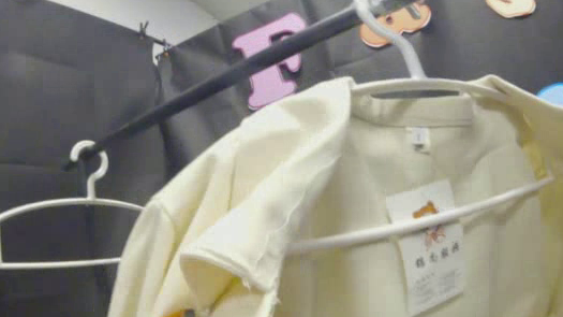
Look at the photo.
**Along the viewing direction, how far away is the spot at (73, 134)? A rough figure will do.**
The camera is 0.89 metres from the spot at (73, 134).

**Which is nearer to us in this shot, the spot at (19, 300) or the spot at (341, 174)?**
The spot at (341, 174) is nearer the lens.

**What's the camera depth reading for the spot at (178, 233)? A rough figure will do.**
Estimated at 0.17 metres.

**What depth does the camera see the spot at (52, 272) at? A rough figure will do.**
Estimated at 0.69 metres.

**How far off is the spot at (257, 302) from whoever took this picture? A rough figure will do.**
It's 0.12 metres away.

